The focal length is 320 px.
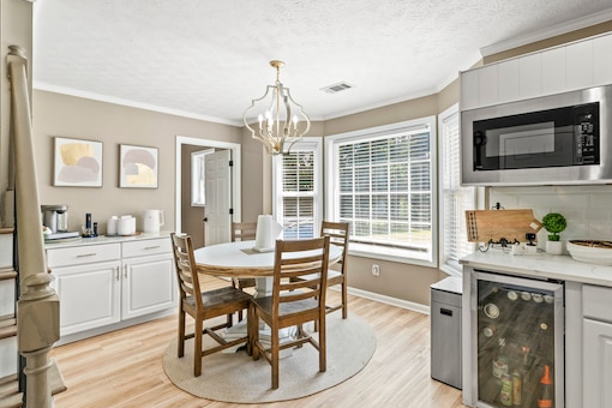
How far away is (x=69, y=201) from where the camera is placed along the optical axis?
3619mm

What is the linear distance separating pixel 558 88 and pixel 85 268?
3993 mm

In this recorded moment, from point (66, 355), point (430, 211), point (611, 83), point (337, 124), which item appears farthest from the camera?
point (337, 124)

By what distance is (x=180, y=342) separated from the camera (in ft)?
8.84

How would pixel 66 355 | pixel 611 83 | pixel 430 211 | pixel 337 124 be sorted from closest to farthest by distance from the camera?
pixel 611 83, pixel 66 355, pixel 430 211, pixel 337 124

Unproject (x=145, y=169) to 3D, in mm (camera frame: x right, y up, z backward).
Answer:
(-1909, 418, -4118)

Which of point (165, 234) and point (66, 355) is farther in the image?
point (165, 234)

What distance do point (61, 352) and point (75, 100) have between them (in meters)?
2.46

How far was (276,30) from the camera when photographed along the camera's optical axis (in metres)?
2.27

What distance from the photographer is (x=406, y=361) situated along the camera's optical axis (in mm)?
2526

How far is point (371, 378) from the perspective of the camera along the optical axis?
233cm

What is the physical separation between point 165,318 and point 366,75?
3.32m

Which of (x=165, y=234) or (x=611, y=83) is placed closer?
(x=611, y=83)

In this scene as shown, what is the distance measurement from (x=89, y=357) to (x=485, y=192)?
11.5ft

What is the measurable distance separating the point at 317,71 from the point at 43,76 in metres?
2.54

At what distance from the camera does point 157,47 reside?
2.60 m

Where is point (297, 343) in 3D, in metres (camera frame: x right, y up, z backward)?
(-0.05, -1.00, -2.36)

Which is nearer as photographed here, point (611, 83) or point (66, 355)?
point (611, 83)

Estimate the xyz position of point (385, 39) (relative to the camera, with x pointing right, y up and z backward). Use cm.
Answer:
(60, 123, -234)

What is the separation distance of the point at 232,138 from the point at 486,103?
3.75 metres

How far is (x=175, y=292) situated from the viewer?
3.78m

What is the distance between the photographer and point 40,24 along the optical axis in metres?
2.31

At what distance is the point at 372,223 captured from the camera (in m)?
4.12
